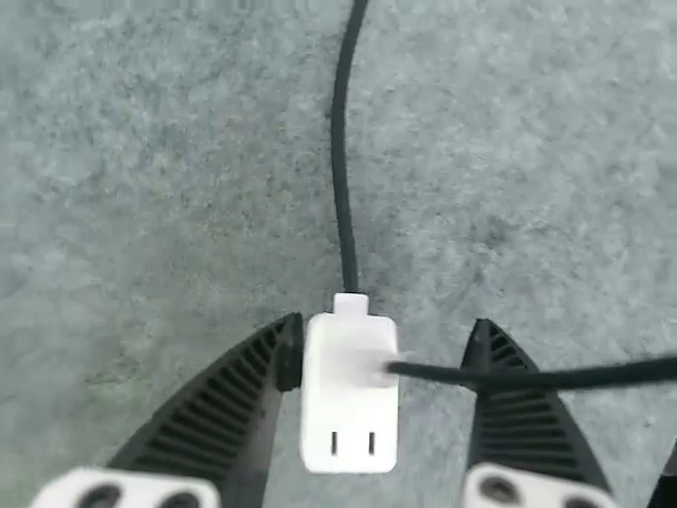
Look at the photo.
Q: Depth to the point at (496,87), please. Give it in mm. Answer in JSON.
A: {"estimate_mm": 208}
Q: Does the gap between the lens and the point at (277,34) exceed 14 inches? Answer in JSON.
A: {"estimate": false}
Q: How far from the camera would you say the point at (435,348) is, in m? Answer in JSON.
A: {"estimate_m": 0.183}
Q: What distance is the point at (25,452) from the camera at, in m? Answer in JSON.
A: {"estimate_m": 0.156}
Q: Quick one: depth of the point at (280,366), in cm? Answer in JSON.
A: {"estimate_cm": 11.3}
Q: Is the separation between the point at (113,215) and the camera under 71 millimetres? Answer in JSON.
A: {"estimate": false}
